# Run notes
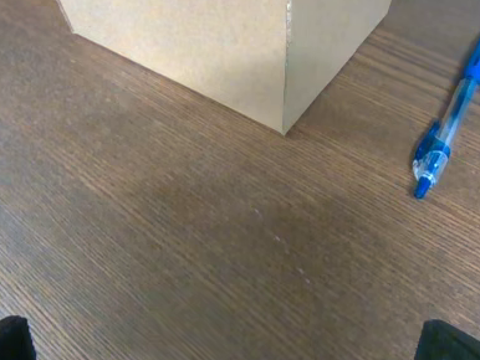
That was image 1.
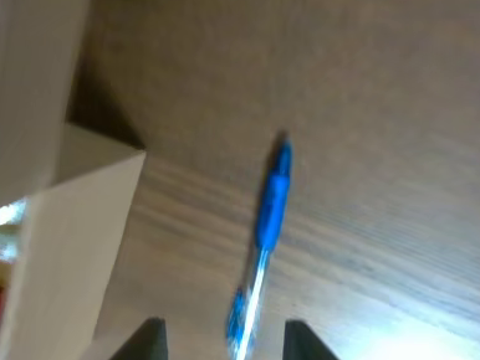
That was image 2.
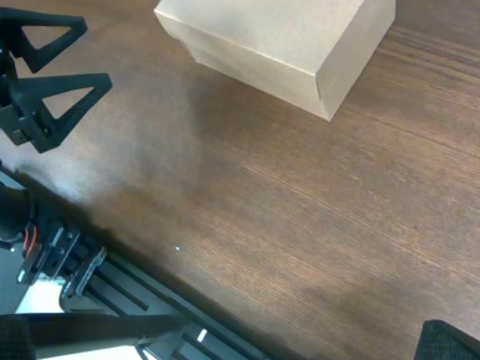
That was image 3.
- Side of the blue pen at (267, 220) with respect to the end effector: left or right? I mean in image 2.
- Going by the photo, right.
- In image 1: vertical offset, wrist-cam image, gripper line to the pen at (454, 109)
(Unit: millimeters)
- I'd say 17 millimeters up.
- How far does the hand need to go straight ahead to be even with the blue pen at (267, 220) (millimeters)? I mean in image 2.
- 116 millimeters along the approach axis.
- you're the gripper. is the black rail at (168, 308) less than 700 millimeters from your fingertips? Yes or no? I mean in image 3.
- Yes
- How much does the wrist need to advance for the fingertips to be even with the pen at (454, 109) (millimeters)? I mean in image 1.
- 156 millimeters in the pointing direction.
